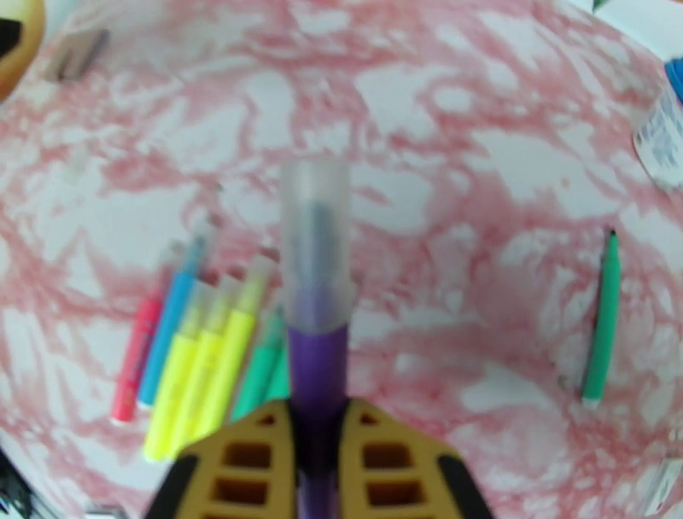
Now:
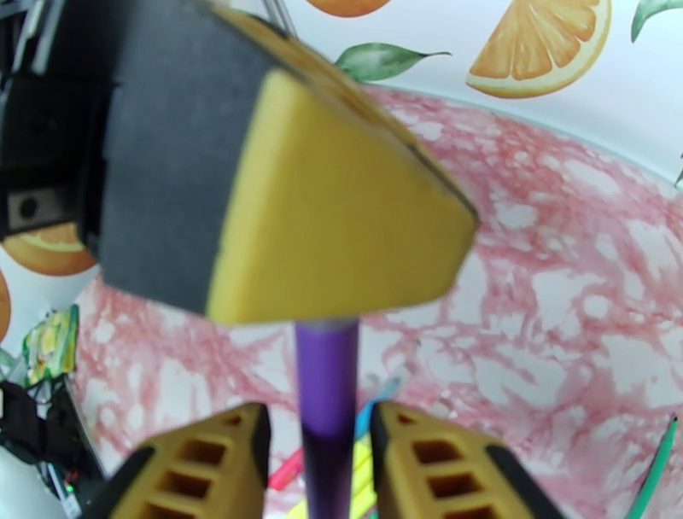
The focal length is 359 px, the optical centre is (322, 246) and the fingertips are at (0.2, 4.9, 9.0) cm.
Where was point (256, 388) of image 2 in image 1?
[74, 304]
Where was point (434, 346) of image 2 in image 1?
[239, 187]
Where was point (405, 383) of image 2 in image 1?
[214, 242]
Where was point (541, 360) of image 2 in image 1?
[389, 172]
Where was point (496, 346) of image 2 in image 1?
[320, 167]
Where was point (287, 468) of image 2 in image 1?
[121, 388]
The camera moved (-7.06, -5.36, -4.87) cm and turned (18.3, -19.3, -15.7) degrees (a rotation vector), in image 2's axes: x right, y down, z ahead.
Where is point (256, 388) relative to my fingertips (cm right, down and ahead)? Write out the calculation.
In image 1: (74, 304)
Lens distortion: too large to triangulate
Depth ≈ 31.8 cm
Right of the camera ≈ -6.3 cm
Down from the camera ≈ 13.6 cm
From the fingertips = (right, down, depth) − fingertips = (-6.3, 13.6, 31.8) − (0.2, 4.9, 9.0) = (-6.5, 8.7, 22.8) cm
Between the fingers? no
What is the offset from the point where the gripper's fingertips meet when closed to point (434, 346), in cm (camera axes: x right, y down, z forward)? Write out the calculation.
In image 1: (239, 187)
Lens distortion: too large to triangulate
Depth ≈ 29.1 cm
Right of the camera ≈ 9.7 cm
Down from the camera ≈ 8.8 cm
From the fingertips = (right, down, depth) − fingertips = (9.7, 8.8, 29.1) − (0.2, 4.9, 9.0) = (9.5, 3.9, 20.1) cm
Between the fingers? no
